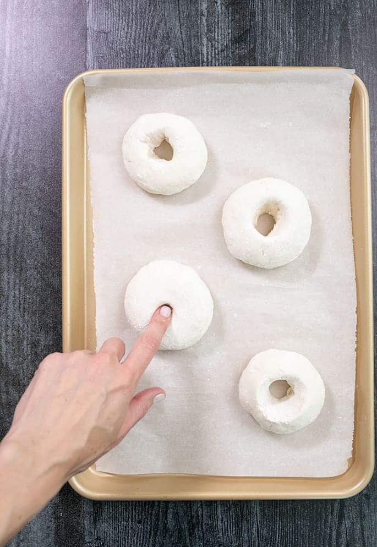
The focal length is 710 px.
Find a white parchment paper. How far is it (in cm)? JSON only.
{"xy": [239, 292], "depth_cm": 55.3}
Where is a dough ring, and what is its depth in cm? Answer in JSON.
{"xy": [282, 231], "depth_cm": 53.5}
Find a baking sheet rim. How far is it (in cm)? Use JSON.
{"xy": [217, 482], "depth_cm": 54.0}
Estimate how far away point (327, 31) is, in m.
0.58
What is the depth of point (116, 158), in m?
0.56
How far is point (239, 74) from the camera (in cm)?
54.4
